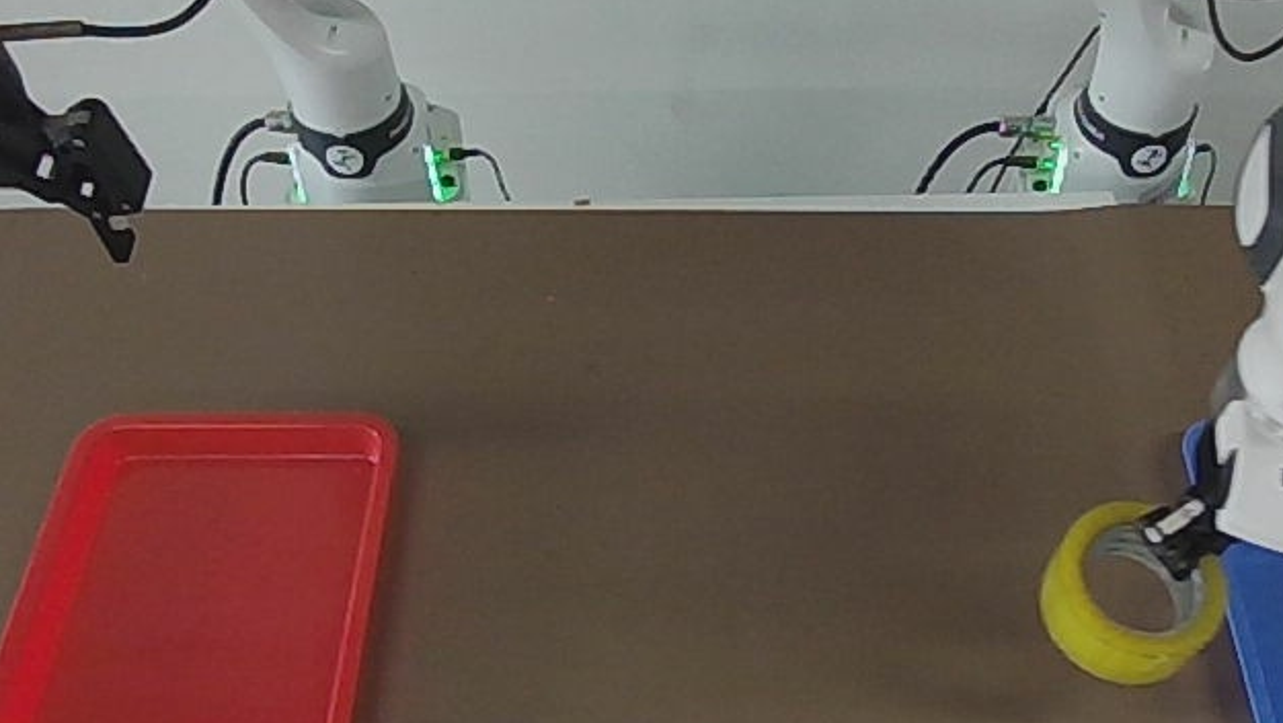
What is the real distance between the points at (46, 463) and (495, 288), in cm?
40.6
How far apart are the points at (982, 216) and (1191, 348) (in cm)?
24.5
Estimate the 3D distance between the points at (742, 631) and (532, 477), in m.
0.228
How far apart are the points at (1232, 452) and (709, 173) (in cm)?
147.8
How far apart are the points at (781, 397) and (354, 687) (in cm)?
43.1
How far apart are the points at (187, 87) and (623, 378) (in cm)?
111.9
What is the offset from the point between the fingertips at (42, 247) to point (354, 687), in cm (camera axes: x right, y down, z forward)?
10.9, 28.9, 21.4
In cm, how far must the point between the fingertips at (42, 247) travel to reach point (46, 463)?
40.5
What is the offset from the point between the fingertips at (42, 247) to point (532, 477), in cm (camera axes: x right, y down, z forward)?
21.8, 13.7, 34.3
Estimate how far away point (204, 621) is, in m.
0.969
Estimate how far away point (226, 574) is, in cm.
99.5
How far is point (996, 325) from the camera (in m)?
1.170
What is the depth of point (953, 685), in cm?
95.5
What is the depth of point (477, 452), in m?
1.074
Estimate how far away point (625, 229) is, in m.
1.233
